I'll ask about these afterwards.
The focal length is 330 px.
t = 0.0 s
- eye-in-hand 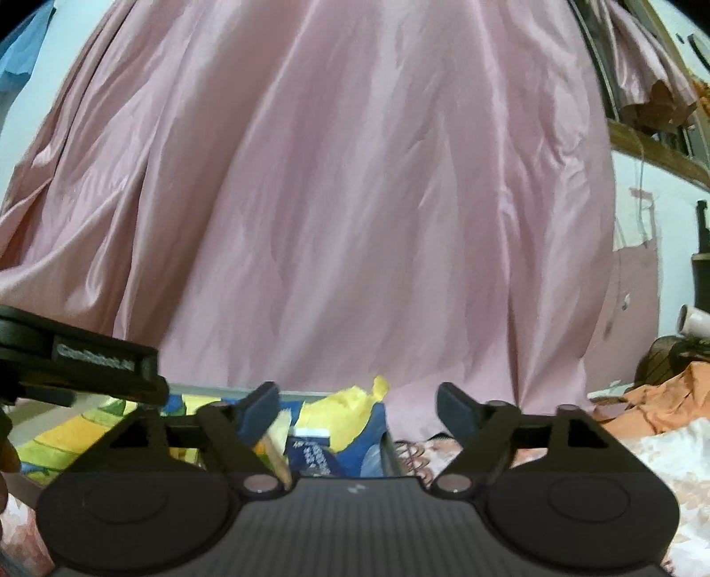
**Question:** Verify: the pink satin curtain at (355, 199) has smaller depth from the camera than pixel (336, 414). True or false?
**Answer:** False

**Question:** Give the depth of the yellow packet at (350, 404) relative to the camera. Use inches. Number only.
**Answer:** 13.2

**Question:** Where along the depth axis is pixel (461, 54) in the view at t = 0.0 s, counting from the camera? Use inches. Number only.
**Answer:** 15.9

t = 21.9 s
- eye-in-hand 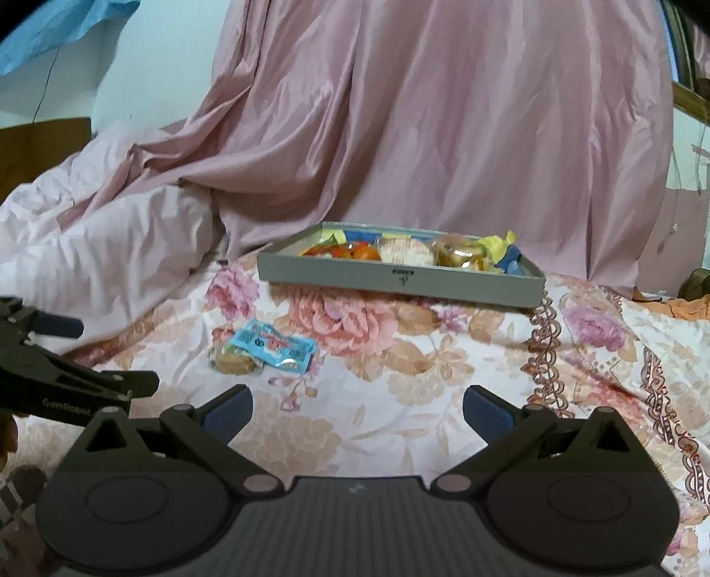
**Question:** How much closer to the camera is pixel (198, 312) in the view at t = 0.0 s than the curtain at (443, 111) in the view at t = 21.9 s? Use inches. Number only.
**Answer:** 4.8

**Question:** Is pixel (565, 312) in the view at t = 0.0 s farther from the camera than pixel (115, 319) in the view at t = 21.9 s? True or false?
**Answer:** True

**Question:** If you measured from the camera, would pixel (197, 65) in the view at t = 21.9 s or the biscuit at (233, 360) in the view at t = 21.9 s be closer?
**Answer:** biscuit at (233, 360) in the view at t = 21.9 s

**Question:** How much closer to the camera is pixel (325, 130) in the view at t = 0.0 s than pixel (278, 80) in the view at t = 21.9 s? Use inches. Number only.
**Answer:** 5.6

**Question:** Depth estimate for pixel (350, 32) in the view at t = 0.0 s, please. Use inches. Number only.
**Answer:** 15.1

